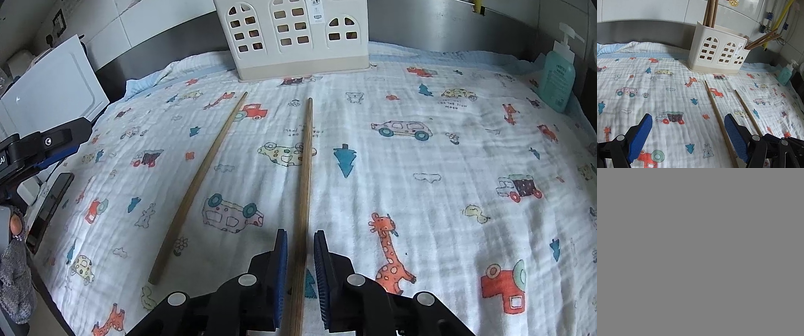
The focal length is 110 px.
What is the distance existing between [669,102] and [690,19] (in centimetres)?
31.5

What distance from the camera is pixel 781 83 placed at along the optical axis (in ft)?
1.673

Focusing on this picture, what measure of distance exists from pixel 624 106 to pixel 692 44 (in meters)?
0.245

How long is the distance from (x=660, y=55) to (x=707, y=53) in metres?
0.161

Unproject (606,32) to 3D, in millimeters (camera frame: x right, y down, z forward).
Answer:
(-334, -193, 263)

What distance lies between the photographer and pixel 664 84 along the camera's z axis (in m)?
0.259

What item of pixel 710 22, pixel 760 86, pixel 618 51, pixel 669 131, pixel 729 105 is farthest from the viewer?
pixel 760 86

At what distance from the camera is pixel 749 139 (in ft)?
0.249

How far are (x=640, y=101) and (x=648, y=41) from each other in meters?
0.251

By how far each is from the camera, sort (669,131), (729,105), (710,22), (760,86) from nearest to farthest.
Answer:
(669,131) → (710,22) → (729,105) → (760,86)

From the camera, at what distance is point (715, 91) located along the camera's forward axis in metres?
0.294

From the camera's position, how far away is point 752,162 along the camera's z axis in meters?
0.051

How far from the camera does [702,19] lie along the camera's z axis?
377 millimetres

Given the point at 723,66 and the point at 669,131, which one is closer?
the point at 669,131

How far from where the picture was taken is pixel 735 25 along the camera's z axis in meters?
0.423

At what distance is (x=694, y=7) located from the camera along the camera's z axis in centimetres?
33.7

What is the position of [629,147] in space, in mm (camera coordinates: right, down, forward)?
(-50, 47, 59)

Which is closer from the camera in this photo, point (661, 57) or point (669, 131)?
point (669, 131)

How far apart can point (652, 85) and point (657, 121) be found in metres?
0.095

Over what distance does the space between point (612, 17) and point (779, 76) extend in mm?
841

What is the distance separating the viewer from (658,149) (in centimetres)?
14.4

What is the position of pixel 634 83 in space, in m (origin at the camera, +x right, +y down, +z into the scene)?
(-0.156, -0.002, 0.230)

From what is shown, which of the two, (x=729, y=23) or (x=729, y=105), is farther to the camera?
(x=729, y=23)
